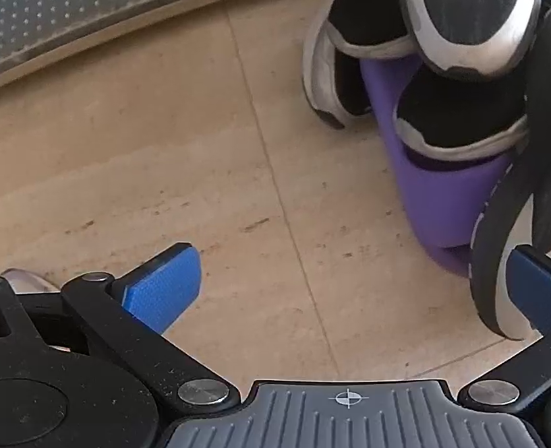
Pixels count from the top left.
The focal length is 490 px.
distance from camera to point <110, 22>: 48.9 centimetres
the purple slipper seen at <443, 197> → point <430, 279> length: 11.2 centimetres
3D dist point <372, 178> to point <205, 300>: 19.7 centimetres
farther from viewpoint point <165, 392> vs the purple slipper seen at <443, 197>: the purple slipper seen at <443, 197>
point <205, 300> depth estimate: 46.4 centimetres
point <351, 170> distance to camera: 46.7 centimetres
viewer distance to point <372, 178>: 46.1 centimetres
straight-line distance point <20, 25> to point <165, 392>: 59.3 centimetres
